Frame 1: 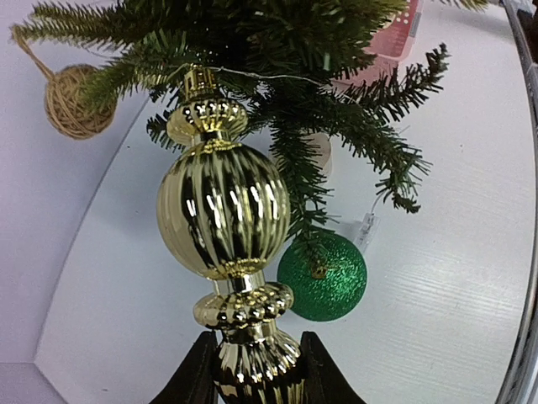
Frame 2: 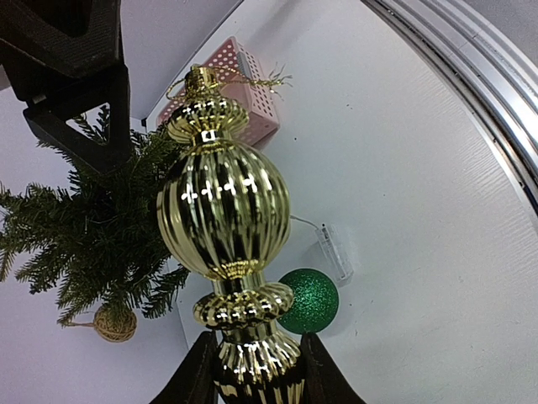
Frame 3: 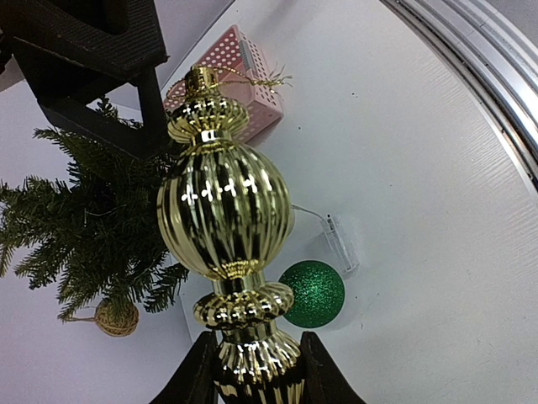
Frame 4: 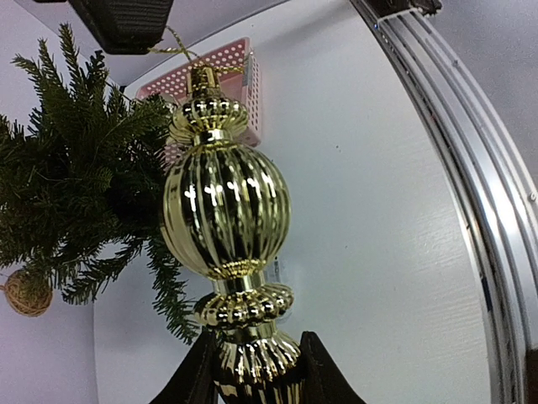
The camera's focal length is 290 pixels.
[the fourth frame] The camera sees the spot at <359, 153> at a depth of 39.5 cm.
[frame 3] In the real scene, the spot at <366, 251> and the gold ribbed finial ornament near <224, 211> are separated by 34.0 cm, point to point.
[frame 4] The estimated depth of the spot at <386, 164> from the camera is 37.2 cm.
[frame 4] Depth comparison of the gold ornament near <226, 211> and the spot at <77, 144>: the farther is the spot at <77, 144>.
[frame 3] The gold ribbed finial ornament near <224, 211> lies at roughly 6.7 cm from the camera.
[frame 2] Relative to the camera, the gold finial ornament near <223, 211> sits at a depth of 6.8 cm.
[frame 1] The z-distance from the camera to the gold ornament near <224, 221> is 7.0 cm.
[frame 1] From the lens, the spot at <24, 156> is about 34.8 cm away.
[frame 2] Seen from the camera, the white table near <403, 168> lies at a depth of 34.4 cm.
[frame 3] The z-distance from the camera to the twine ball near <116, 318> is 26.7 cm.
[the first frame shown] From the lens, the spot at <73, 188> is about 45.4 cm away.
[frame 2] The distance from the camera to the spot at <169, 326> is 63.4 cm.
